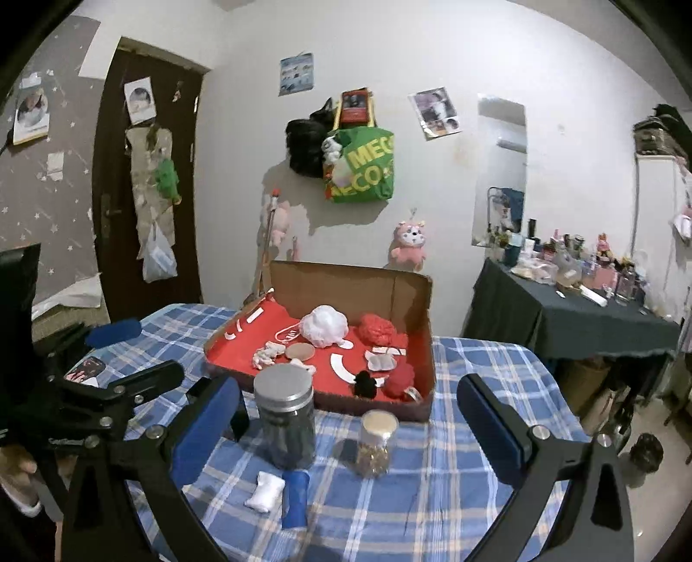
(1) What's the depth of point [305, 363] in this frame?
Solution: 457 mm
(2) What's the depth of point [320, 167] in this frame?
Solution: 1168 mm
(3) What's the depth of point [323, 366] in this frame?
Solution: 451 mm
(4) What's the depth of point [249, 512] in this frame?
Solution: 199 mm
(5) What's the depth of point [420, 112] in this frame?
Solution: 1085 mm
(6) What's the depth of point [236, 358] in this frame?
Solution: 436 mm
